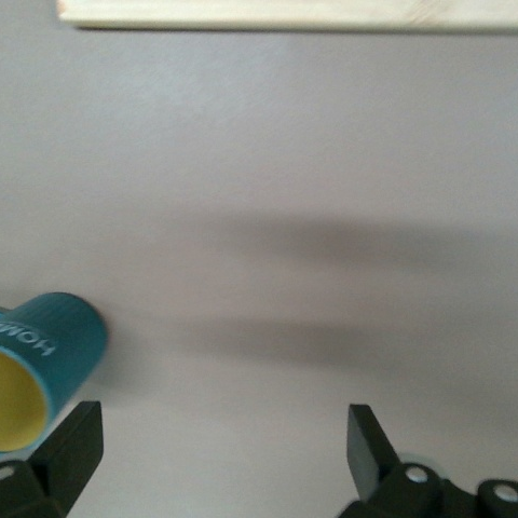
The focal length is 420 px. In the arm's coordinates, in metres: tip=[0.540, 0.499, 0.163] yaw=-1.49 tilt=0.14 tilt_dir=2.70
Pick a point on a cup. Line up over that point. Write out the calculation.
Cup: pixel (1, 371)
Going straight down, the gripper lands at: (256, 286)
Offset right in the picture ≈ -0.180 m
Offset up in the picture ≈ -0.050 m
Picture right, in the arm's axes = (cos(yaw), sin(yaw)) = (cos(-1.49), sin(-1.49)) = (0.081, -0.997)
Picture up, in the arm's axes = (-sin(yaw), cos(yaw)) = (0.997, 0.081)
Move = offset right × picture right + offset up × picture up = -0.180 × (0.081, -0.997) + (-0.050) × (0.997, 0.081) = (-0.064, 0.175) m
Target = tip + move = (0.540, 0.499) + (-0.064, 0.175) = (0.476, 0.674) m
Length of the move = √((-0.064)² + 0.175²) = 0.186 m
Lined up to begin with (within 0.02 m)? 0.186 ≥ 0.02, so no
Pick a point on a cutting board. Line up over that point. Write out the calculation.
Cutting board: pixel (193, 18)
Going straight down, the gripper lands at: (256, 286)
Offset right in the picture ≈ -0.037 m
Offset up in the picture ≈ 0.186 m
Picture right, in the arm's axes = (cos(yaw), sin(yaw)) = (cos(-1.49), sin(-1.49)) = (0.081, -0.997)
Picture up, in the arm's axes = (-sin(yaw), cos(yaw)) = (0.997, 0.081)
Move = offset right × picture right + offset up × picture up = -0.037 × (0.081, -0.997) + 0.186 × (0.997, 0.081) = (0.182, 0.052) m
Target = tip + move = (0.540, 0.499) + (0.182, 0.052) = (0.722, 0.551) m
Length of the move = √(0.182² + 0.052²) = 0.189 m
Lined up to begin with (within 0.02 m)? 0.189 ≥ 0.02, so no
